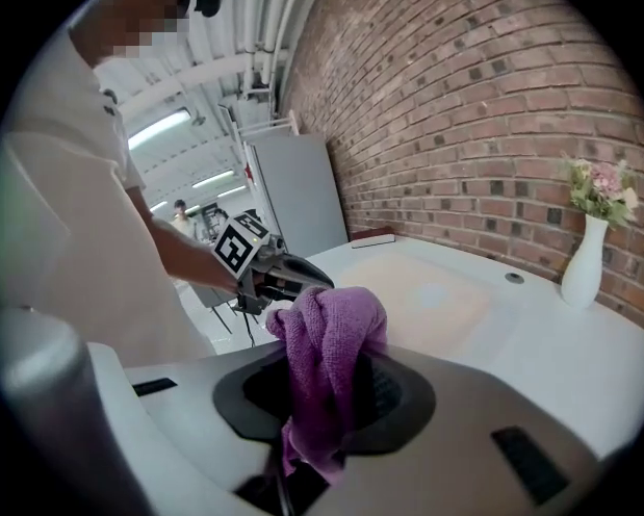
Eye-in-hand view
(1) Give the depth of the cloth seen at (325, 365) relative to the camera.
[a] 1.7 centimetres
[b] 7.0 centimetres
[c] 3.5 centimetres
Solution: b
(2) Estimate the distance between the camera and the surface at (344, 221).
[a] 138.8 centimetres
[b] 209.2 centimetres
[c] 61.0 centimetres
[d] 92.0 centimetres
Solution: a
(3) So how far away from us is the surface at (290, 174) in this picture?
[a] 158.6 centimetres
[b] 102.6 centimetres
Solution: b
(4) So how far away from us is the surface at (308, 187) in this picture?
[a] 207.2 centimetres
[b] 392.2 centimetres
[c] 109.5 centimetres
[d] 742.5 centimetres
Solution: c
